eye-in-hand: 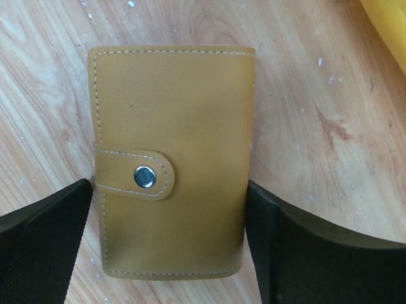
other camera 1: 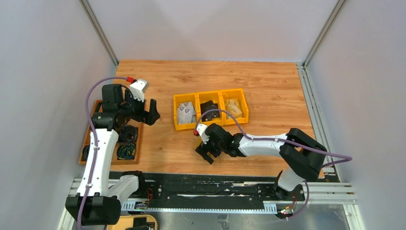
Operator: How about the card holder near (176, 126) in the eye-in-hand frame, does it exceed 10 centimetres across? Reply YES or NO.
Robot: NO
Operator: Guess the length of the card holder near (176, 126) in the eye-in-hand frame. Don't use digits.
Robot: ten centimetres
